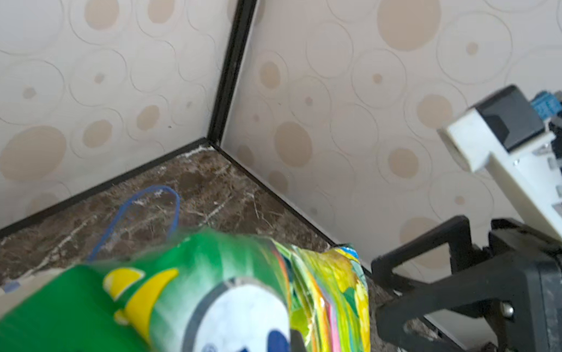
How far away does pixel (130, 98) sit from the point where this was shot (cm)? 68.3 centimetres
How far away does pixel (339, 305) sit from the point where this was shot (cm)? 13.7 centimetres
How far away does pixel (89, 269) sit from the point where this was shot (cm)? 8.0 centimetres
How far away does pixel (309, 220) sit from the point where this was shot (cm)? 90.1 centimetres
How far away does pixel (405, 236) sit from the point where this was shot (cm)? 76.9 centimetres
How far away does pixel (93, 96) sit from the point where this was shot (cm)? 61.4 centimetres
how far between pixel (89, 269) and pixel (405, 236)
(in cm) 75.4 centimetres
